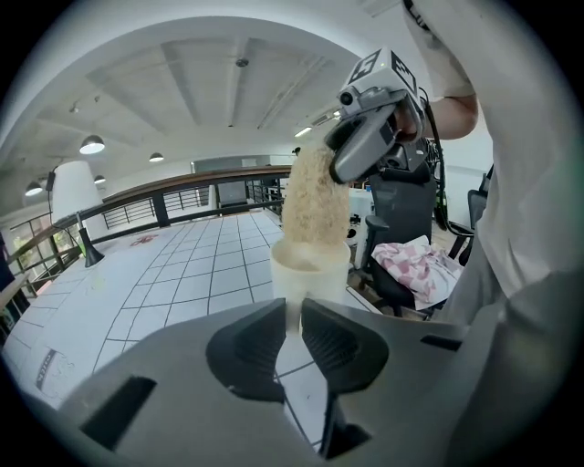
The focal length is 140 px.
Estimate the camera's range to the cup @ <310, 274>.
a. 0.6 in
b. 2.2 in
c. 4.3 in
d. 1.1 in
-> c
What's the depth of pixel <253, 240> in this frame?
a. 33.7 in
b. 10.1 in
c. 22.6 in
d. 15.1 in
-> d
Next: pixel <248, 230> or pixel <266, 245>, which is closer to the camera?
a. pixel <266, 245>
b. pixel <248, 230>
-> a
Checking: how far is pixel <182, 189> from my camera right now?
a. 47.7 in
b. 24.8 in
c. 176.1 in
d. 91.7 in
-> b
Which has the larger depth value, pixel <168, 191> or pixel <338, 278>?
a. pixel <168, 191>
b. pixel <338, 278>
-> a
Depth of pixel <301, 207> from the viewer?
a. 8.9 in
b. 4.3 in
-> b
